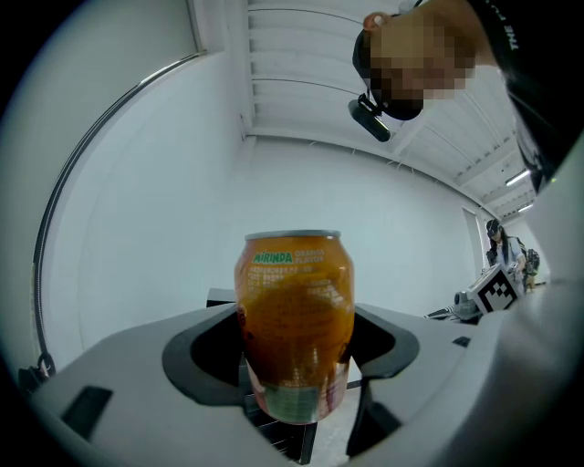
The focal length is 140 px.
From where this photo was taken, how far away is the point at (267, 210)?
About 130.5 centimeters from the camera.

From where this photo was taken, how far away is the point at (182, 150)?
About 58.1 centimeters from the camera.

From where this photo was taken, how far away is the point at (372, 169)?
About 160.9 centimeters from the camera.

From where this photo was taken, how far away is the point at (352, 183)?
About 150.1 centimeters from the camera.

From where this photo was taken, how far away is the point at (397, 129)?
About 130.3 centimeters from the camera.

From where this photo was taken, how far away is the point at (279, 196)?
About 135.9 centimeters from the camera.

